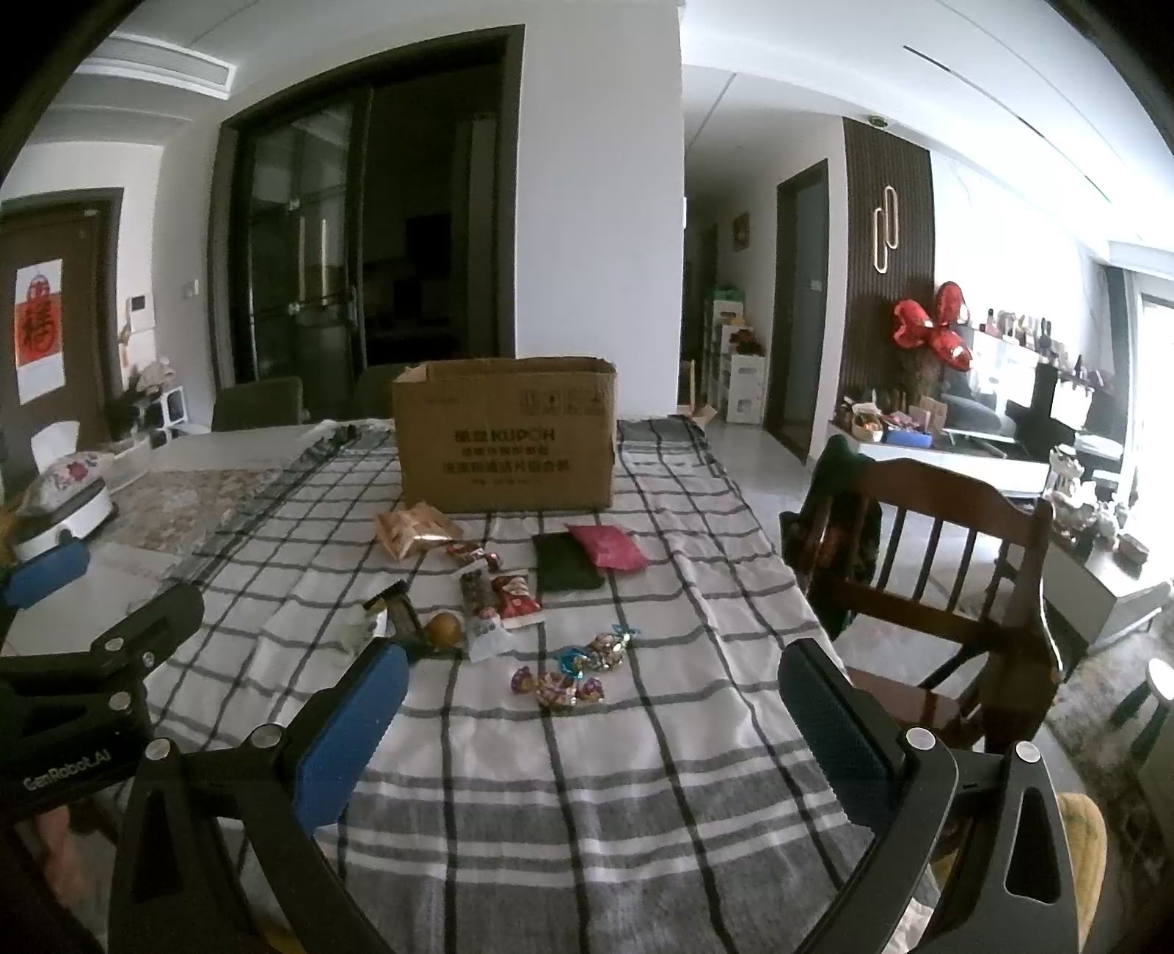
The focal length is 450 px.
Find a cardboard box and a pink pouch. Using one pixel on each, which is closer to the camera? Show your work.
Cardboard box: at (486, 432), depth ≈ 44.2 cm
Pink pouch: at (609, 548), depth ≈ 37.9 cm
Depths: 37.9 < 44.2
Answer: pink pouch
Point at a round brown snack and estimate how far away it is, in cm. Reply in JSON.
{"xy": [446, 630], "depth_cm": 29.5}
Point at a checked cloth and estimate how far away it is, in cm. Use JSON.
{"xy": [670, 816], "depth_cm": 18.3}
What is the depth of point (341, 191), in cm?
133.3
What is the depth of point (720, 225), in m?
3.802
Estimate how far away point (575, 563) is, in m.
0.378
